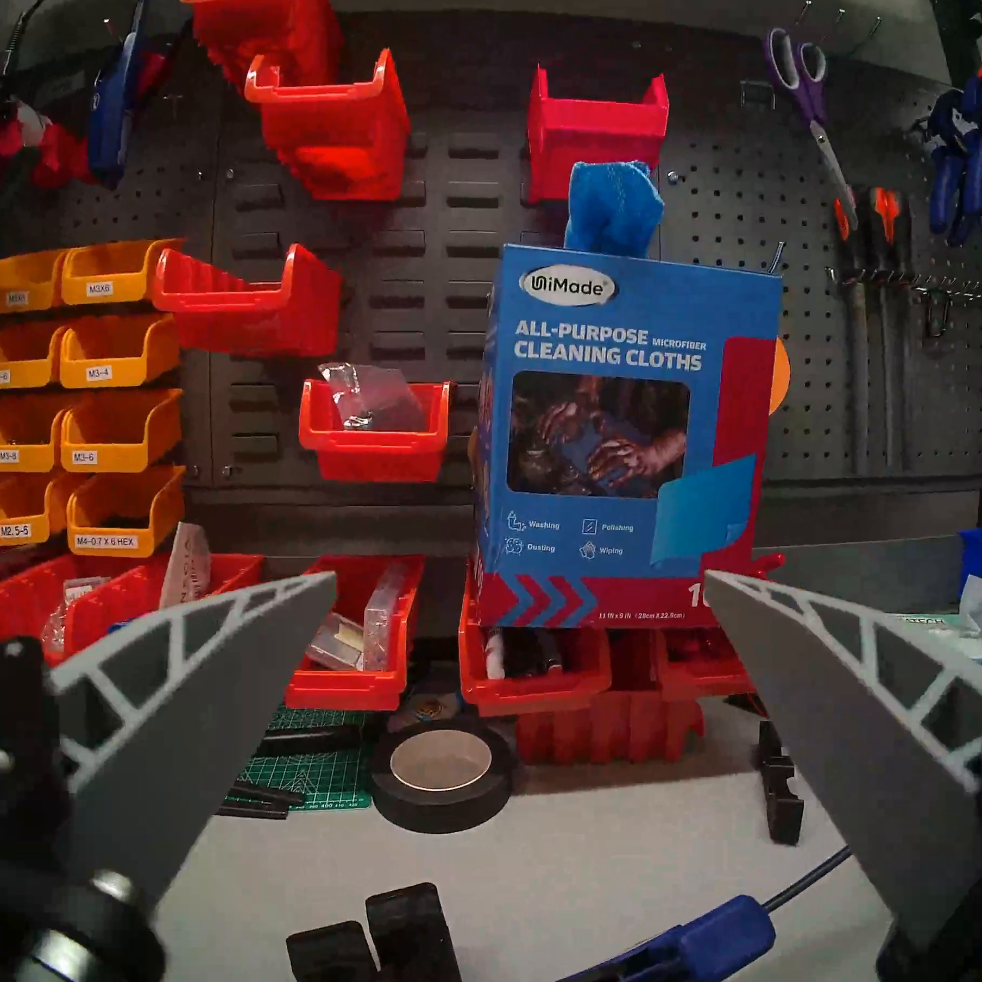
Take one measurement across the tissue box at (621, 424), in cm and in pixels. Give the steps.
True size ~ 23.2 cm
Endpoints: (601, 625), (639, 260)
Size in the image = sqrt((639 - 601)**2 + (625 - 260)**2) = 367 px
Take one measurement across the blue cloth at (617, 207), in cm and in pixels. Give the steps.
True size ~ 6.0 cm
Endpoints: (568, 203), (663, 211)
Size in the image = sqrt((663 - 568)**2 + (211 - 203)**2) = 95 px
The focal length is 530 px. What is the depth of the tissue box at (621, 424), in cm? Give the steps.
Distance = focal length * true size / size in the image = 530 * 23.2 / 367 = 33.5 cm
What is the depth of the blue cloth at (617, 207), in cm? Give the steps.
Distance = focal length * true size / size in the image = 530 * 6.0 / 95 = 33.5 cm
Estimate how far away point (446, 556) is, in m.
0.531
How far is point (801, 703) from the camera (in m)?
0.076
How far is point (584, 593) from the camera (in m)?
0.334
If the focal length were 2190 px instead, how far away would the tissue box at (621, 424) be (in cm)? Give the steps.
Distance = focal length * true size / size in the image = 2190 * 23.2 / 367 = 138.4 cm
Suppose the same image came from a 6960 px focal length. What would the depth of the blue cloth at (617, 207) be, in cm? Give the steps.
Distance = focal length * true size / size in the image = 6960 * 6.0 / 95 = 439.6 cm
